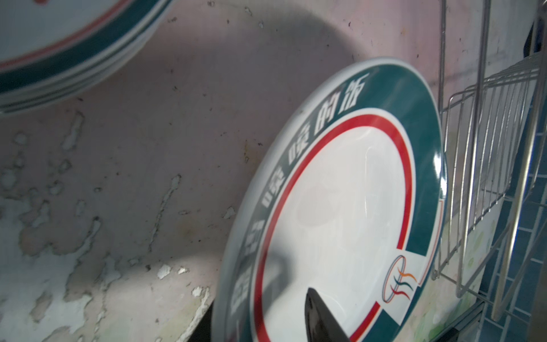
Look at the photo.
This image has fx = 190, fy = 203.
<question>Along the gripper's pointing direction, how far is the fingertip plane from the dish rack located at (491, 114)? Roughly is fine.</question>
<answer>24 centimeters.</answer>
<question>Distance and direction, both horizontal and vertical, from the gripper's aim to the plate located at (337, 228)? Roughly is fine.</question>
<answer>Right: 5 centimeters and up: 0 centimeters.</answer>
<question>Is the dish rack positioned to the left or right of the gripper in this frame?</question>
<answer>Right.</answer>
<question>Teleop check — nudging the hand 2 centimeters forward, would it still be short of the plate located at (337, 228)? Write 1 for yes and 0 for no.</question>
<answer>1</answer>
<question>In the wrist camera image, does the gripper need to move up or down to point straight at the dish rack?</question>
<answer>Up.</answer>
